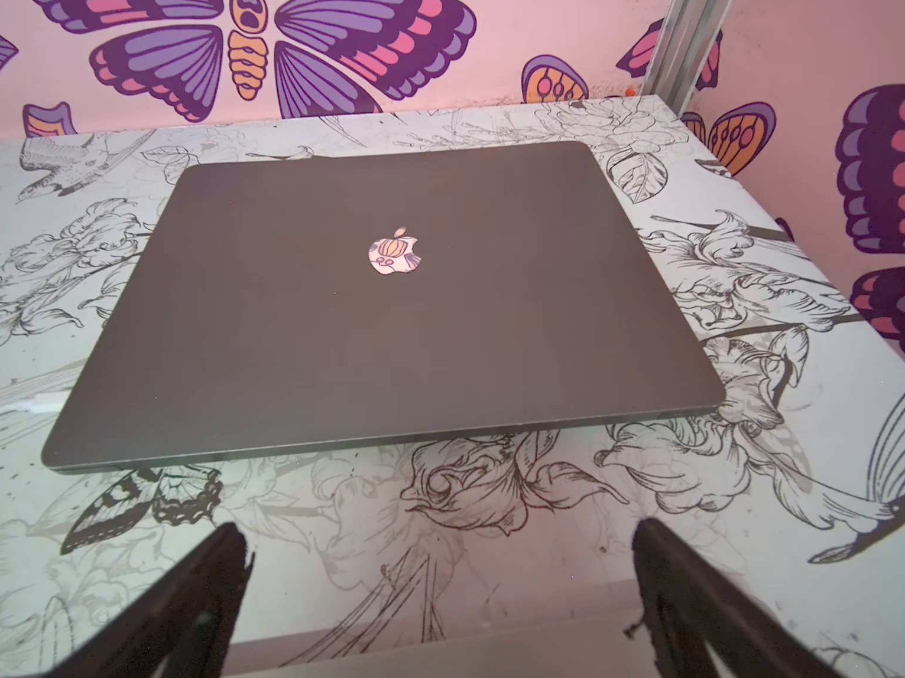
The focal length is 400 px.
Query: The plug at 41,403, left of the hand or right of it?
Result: left
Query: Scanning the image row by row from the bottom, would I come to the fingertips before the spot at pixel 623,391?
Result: yes
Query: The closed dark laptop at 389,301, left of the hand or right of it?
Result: left
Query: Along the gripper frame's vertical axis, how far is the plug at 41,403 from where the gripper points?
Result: 3.5 cm down
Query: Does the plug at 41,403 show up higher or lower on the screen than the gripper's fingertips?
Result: higher
